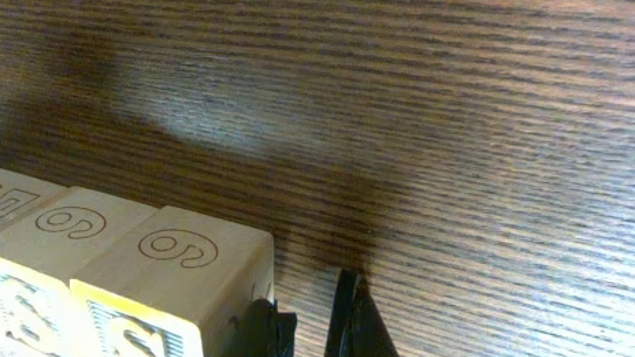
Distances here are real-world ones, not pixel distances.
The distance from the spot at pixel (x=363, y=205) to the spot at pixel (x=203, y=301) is 1.4 inches.
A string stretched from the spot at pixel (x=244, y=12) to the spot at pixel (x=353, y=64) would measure 0.9 inches.
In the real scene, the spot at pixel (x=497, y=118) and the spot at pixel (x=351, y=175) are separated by 1.1 inches, point to point.
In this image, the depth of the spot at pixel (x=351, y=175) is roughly 3.5 inches.
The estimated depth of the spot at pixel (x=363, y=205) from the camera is 3.6 inches.
